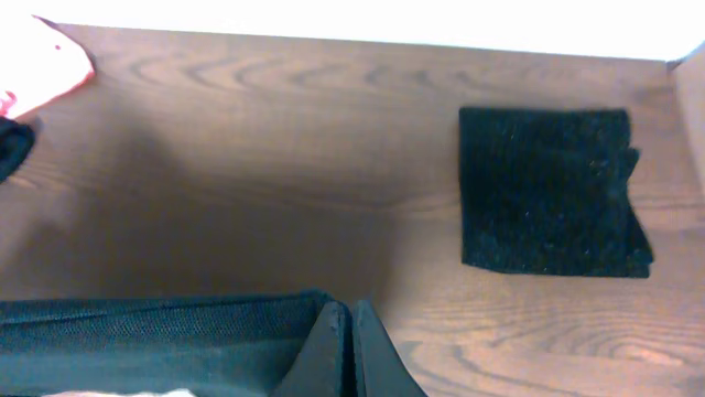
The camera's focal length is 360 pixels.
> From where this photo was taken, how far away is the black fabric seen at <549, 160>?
52.1 centimeters, roughly.
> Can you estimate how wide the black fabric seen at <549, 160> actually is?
Roughly 23.1 centimeters.
